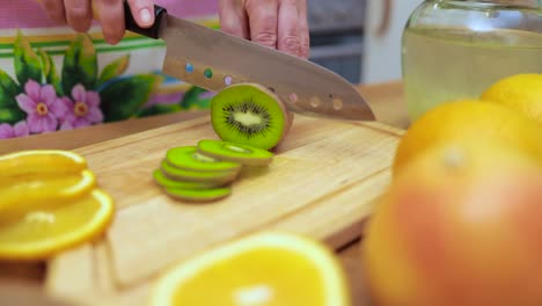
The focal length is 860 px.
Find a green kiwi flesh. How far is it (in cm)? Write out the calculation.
Location: (235, 152)
Edge pixels: (198, 145), (272, 158)
Span in the image = √((272 - 198)² + (158 - 145)²) = 75 px
Real span ≈ 4.5 cm
Distance from the camera = focal length × real span / span in the image = 860 × 4.5 / 75 = 51.6 cm
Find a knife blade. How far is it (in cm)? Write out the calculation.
Location: (249, 65)
Edge pixels: (126, 23), (374, 116)
Span in the image = √((374 - 126)² + (116 - 23)²) = 265 px
Real span ≈ 17.3 cm
Distance from the camera = focal length × real span / span in the image = 860 × 17.3 / 265 = 56.1 cm
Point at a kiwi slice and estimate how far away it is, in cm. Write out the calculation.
Location: (249, 116)
Edge pixels: (211, 103), (287, 128)
Span in the image = √((287 - 211)² + (128 - 103)²) = 80 px
Real span ≈ 5.2 cm
Distance from the camera = focal length × real span / span in the image = 860 × 5.2 / 80 = 55.9 cm
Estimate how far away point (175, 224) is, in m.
0.46
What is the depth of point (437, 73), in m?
0.63
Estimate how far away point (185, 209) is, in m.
0.47
